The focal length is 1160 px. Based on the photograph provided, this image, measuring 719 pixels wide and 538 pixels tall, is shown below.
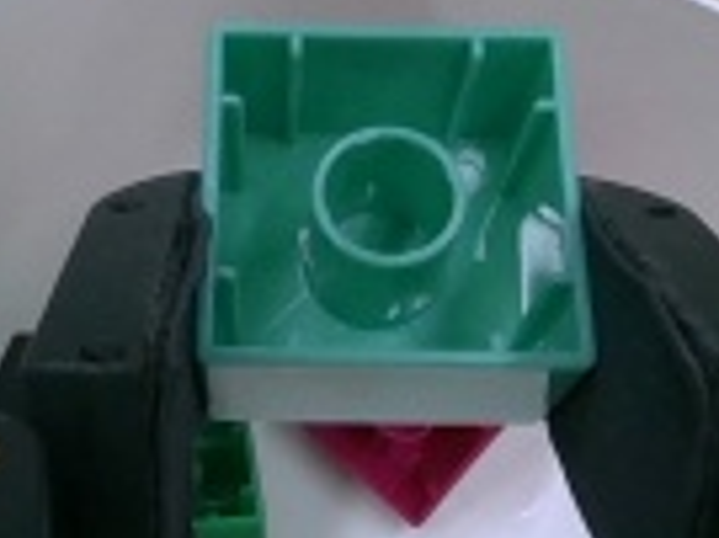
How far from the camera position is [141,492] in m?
0.074

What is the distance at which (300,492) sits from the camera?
216mm

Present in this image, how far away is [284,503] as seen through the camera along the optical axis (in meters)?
0.215

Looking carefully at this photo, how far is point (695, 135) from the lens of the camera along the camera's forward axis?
19.1 cm

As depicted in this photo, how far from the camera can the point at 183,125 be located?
0.636 feet

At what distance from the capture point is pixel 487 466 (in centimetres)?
22.2

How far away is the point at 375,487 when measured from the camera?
0.696ft

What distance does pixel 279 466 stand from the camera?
217 mm
